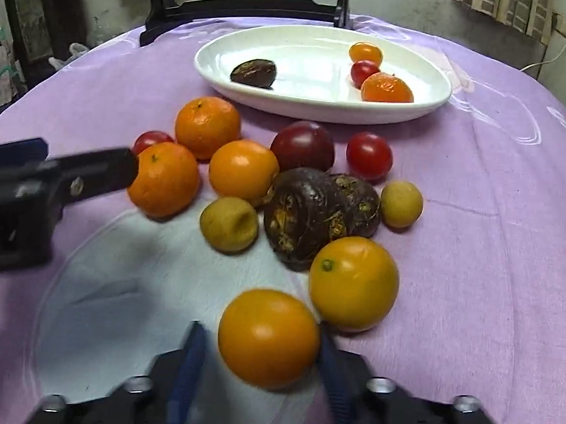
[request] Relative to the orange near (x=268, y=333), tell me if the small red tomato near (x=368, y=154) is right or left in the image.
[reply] right
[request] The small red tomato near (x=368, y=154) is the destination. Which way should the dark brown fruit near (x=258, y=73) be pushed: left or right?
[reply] right
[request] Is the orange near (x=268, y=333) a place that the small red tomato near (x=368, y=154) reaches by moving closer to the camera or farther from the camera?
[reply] closer
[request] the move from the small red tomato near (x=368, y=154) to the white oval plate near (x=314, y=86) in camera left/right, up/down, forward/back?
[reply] 15mm to the left / 97mm up / 81mm forward
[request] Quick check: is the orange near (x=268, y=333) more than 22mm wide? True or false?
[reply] true
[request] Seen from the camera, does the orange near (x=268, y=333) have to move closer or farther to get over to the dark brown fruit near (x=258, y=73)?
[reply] farther
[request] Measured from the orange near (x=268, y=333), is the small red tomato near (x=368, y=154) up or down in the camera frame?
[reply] up
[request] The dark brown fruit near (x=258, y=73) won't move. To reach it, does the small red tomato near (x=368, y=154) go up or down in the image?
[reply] up
